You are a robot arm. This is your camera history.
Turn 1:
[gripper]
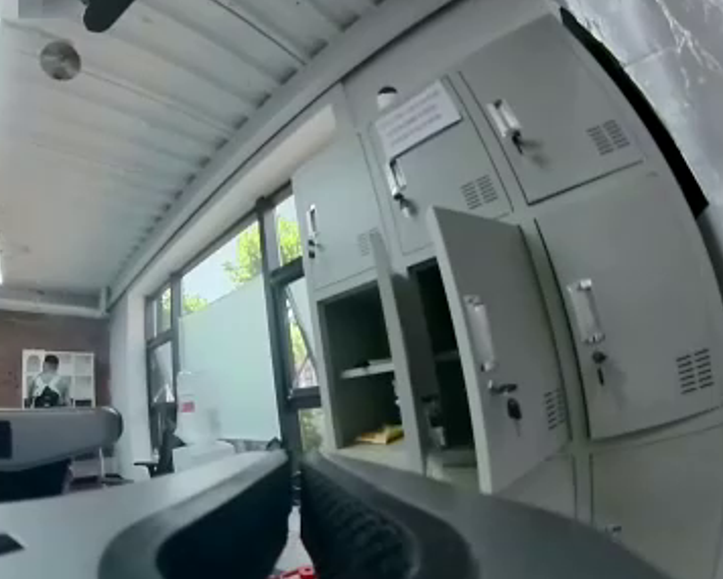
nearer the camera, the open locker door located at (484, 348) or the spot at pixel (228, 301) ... the open locker door located at (484, 348)
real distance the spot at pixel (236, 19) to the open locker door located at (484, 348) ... 188.4cm
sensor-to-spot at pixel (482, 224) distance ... 52.6cm
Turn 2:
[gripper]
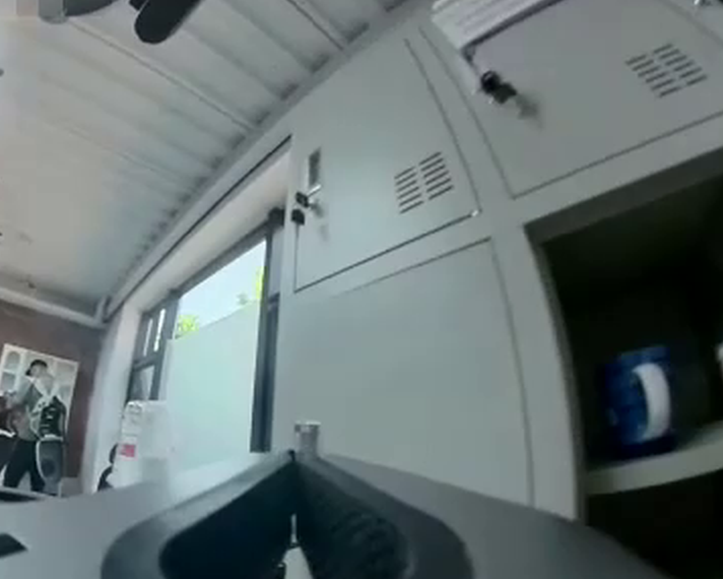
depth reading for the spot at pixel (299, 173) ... 53.0cm
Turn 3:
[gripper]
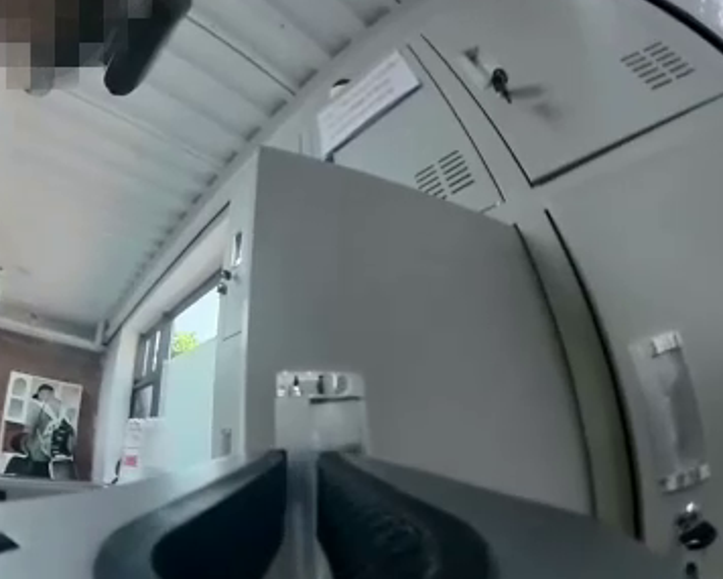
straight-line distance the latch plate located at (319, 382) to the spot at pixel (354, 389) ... 1.4cm
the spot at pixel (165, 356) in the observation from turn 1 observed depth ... 309.2cm
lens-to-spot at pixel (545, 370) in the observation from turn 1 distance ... 50.0cm
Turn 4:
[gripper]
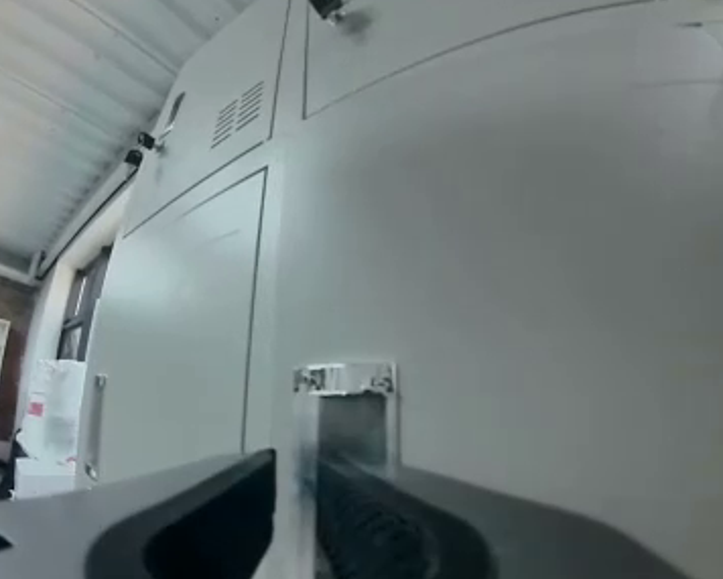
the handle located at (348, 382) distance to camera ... 13.0cm
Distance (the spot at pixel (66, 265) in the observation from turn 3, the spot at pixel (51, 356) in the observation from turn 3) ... 177.6cm
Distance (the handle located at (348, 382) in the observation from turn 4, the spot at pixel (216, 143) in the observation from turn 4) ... 26.4cm
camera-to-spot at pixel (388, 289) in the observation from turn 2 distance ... 33.0cm
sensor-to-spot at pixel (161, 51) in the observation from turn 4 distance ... 120.8cm
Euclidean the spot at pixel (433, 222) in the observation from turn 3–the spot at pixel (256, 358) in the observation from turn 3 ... 15.5cm
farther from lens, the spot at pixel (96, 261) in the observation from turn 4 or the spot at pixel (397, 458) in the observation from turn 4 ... the spot at pixel (96, 261) in the observation from turn 4
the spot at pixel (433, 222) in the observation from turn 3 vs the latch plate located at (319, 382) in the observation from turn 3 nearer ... the latch plate located at (319, 382) in the observation from turn 3
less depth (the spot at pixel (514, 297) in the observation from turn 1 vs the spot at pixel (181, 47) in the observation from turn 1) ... the spot at pixel (514, 297) in the observation from turn 1
